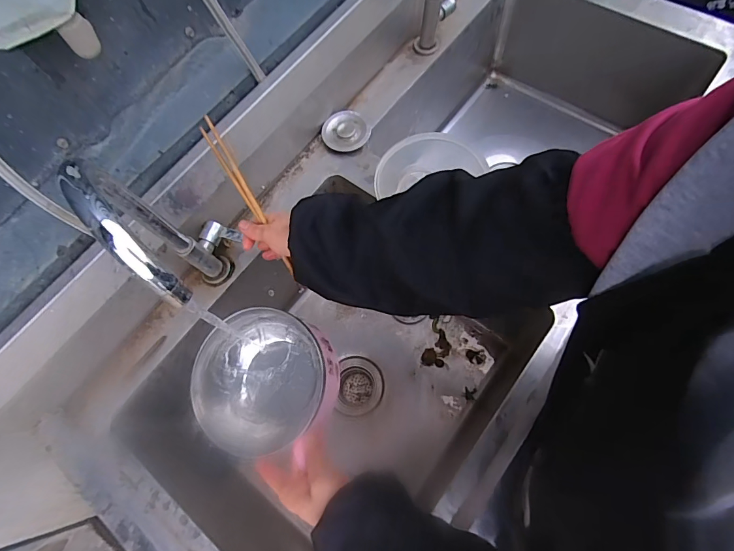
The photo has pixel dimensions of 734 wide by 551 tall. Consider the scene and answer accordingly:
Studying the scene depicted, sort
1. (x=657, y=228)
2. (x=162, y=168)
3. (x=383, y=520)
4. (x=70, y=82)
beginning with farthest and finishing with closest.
(x=162, y=168) → (x=70, y=82) → (x=383, y=520) → (x=657, y=228)

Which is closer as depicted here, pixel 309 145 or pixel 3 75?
pixel 3 75

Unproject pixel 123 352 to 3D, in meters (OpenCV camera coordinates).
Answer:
(-0.353, 0.112, 0.576)

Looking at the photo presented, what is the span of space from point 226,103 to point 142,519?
565mm

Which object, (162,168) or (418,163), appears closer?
(162,168)

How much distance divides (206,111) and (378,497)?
0.523m

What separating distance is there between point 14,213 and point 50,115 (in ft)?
0.420

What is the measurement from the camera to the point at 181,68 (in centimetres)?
54.3

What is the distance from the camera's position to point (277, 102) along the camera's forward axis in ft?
2.555

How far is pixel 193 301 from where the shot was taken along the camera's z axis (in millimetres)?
609

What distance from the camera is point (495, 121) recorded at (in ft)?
3.111

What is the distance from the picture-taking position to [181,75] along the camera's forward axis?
540 mm

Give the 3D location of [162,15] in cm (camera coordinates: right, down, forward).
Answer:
(-25.7, -32.8, 50.1)

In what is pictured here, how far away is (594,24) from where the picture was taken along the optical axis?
73.9cm

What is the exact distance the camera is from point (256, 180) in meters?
0.672

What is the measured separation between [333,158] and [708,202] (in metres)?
0.566

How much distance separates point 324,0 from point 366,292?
488 mm

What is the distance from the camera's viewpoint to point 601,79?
2.480ft

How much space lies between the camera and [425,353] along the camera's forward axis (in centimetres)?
78.4

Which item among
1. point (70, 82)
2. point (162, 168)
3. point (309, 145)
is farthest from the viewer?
point (309, 145)

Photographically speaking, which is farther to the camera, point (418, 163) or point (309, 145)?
point (309, 145)

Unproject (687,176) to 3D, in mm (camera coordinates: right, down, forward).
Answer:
(153, -47, 189)

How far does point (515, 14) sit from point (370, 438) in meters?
0.921
